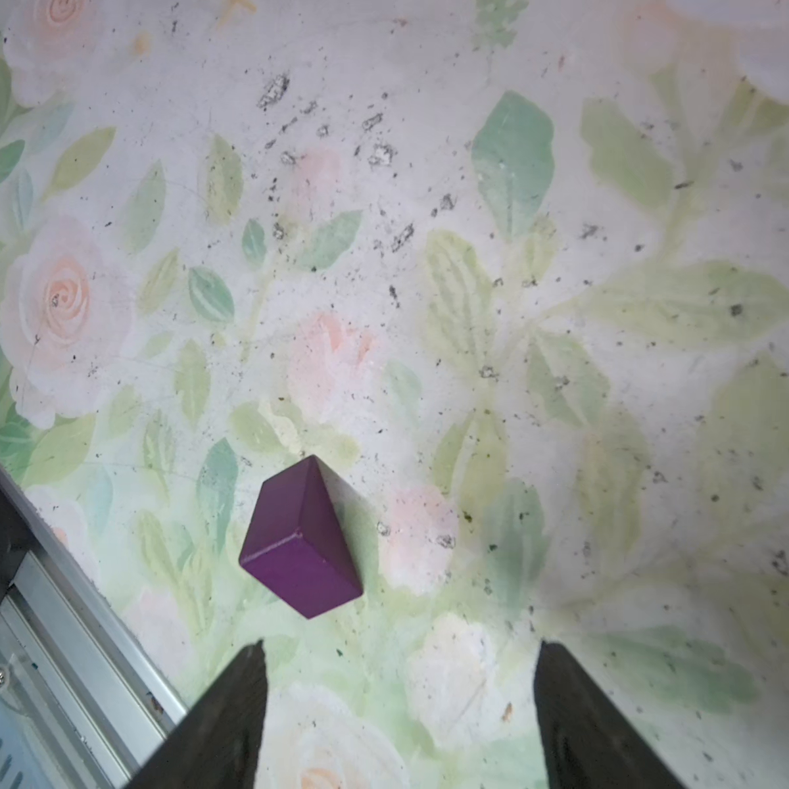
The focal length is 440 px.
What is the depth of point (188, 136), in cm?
22.7
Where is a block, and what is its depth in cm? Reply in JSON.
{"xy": [302, 540], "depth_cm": 15.6}
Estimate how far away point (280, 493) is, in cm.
17.8
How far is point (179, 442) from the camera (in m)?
0.215
